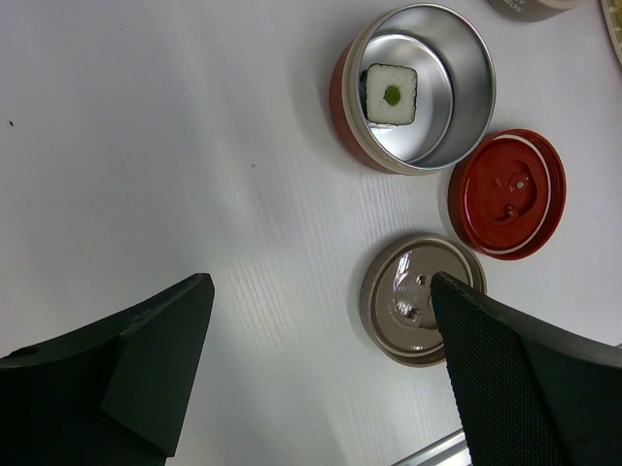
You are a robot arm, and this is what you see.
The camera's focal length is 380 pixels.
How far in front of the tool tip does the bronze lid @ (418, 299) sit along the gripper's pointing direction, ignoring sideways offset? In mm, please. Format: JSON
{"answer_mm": 89}
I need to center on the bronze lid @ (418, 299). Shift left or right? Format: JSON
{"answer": "right"}
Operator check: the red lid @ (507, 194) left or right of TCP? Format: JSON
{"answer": "right"}
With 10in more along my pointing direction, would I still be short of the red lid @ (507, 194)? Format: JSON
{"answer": false}
